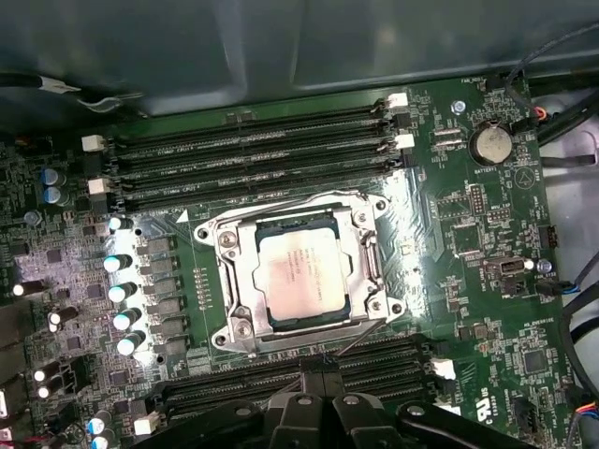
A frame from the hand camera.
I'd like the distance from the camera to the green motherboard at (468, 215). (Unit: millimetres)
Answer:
approx. 203 millimetres
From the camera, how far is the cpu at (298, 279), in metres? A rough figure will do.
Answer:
approx. 0.19 metres
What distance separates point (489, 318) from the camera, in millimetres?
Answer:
approx. 204 millimetres
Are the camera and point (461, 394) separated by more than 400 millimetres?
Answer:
no
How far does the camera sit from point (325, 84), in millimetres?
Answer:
approx. 188 millimetres
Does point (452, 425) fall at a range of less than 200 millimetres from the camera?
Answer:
yes
